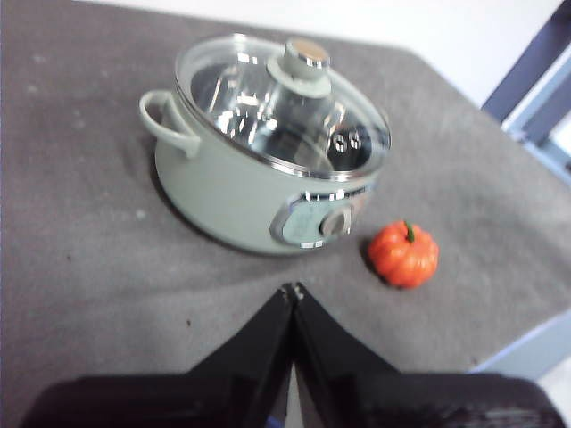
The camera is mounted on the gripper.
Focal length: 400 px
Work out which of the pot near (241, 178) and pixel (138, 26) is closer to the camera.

The pot near (241, 178), it seems.

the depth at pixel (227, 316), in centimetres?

I'd say 38.7 centimetres.

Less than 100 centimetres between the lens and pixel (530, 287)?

Yes.

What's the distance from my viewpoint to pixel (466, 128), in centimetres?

Maybe 91.8 centimetres.

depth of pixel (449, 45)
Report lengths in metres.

That's 1.332 metres.

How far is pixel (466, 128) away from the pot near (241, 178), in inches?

Roughly 28.7 inches.

